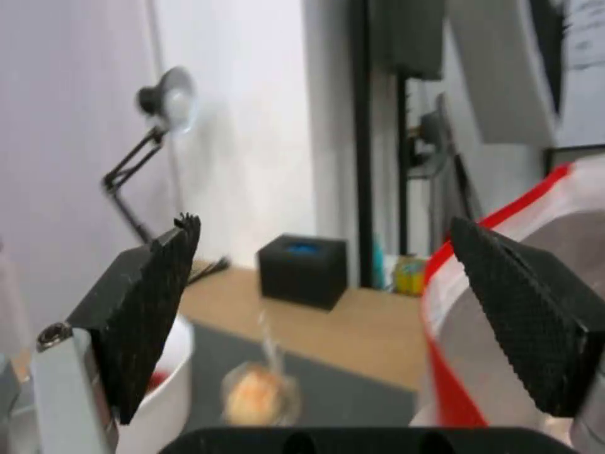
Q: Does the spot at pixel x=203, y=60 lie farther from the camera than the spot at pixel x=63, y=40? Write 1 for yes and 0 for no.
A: 0
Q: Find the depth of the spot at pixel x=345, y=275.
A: 77.1 centimetres.
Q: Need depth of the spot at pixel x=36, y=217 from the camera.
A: 102.1 centimetres.
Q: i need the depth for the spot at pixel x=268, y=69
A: 80.4 centimetres.
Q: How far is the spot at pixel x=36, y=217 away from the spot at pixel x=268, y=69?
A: 88.3 centimetres.
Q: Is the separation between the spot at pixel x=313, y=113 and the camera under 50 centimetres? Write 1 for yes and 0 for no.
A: 0
